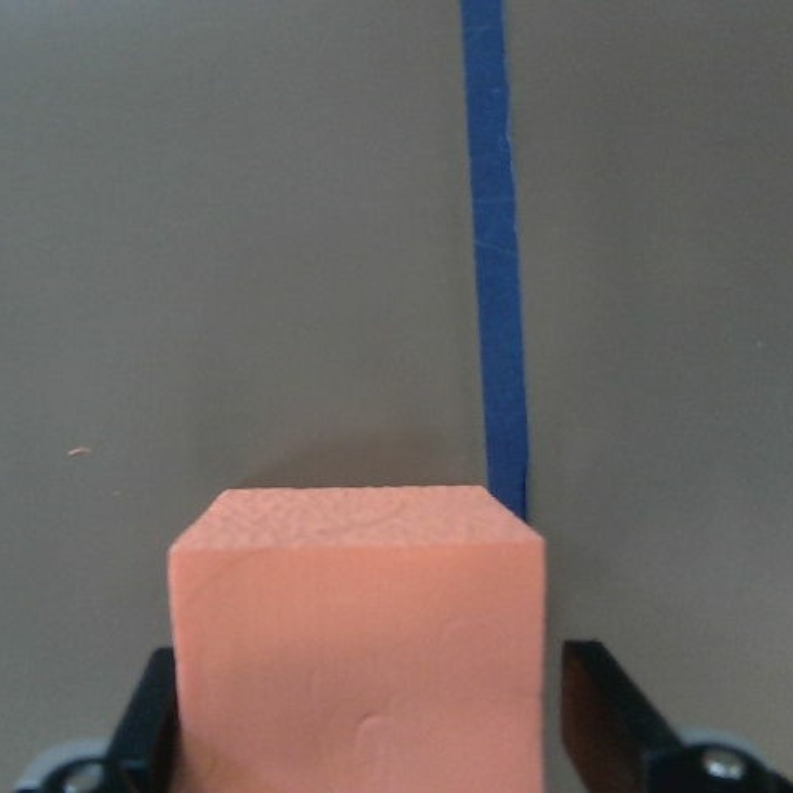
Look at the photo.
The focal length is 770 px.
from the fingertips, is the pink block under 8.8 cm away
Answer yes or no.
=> Yes
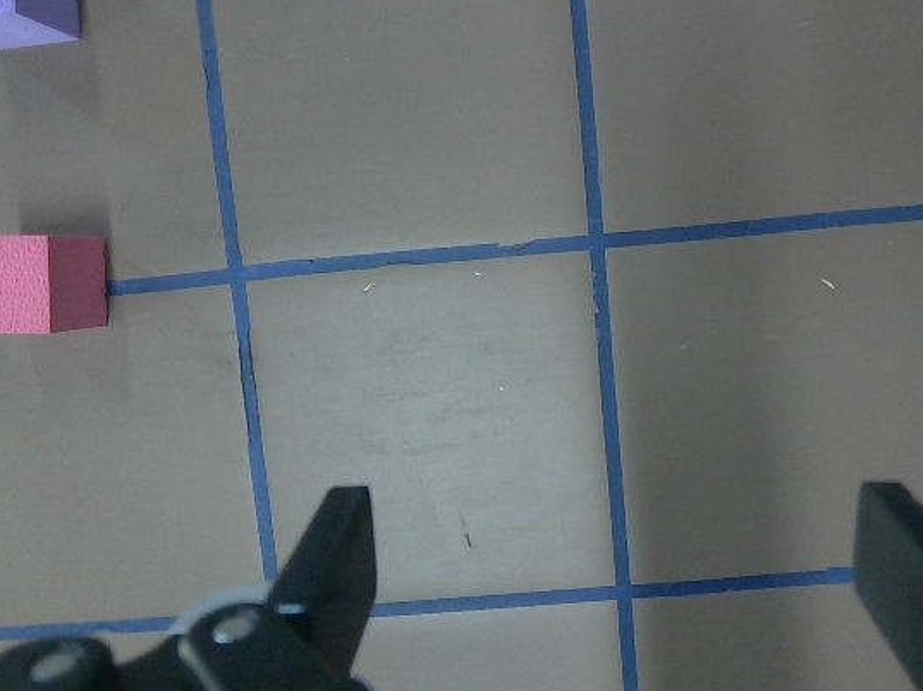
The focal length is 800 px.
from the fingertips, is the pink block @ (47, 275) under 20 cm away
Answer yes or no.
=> No
